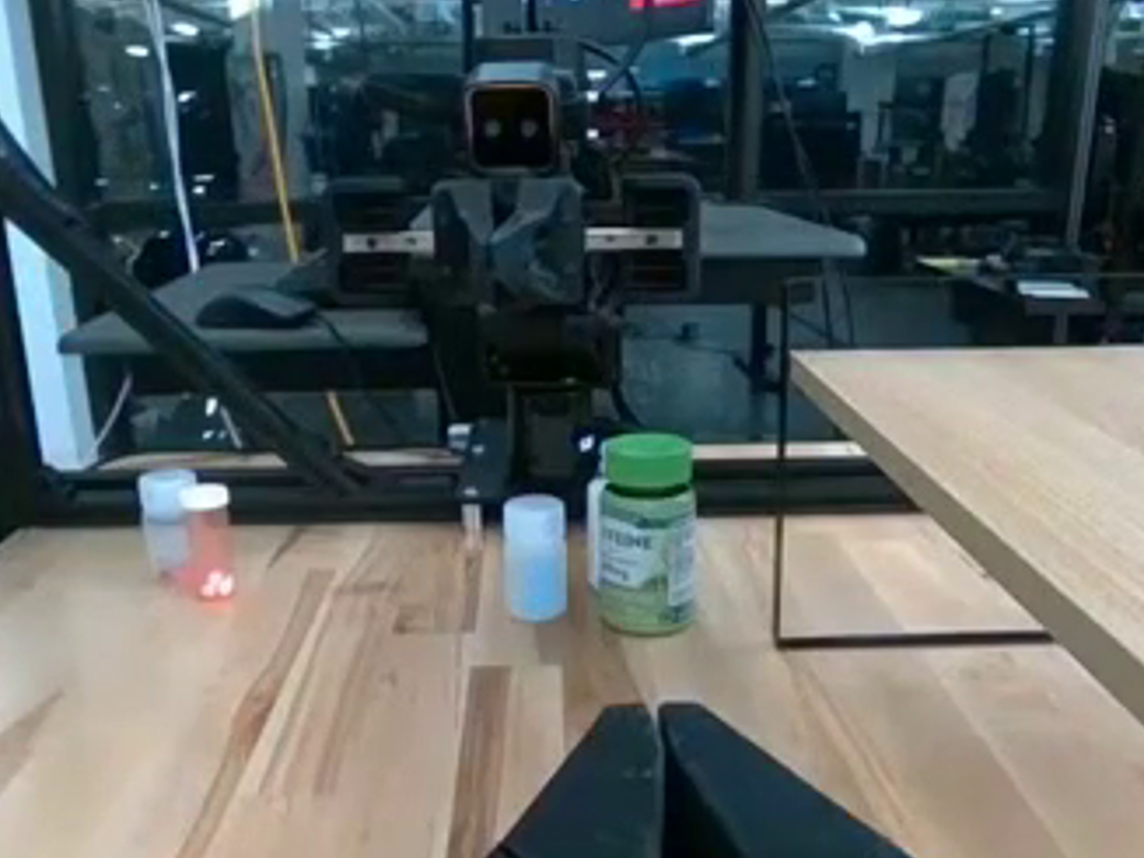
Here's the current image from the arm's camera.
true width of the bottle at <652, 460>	4.7cm.
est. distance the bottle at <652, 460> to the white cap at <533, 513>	7.3cm.
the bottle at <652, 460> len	9.9cm.
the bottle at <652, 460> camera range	55.1cm.
